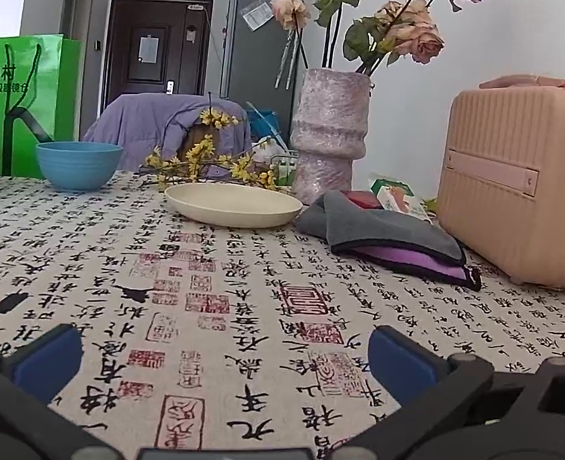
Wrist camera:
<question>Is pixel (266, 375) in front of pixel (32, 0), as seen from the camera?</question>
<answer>yep</answer>
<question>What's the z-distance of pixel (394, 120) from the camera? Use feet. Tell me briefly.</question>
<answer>Pixel (394, 120) sits about 4.6 feet away.</answer>
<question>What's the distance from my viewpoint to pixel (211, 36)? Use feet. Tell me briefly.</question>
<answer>15.4 feet.</answer>
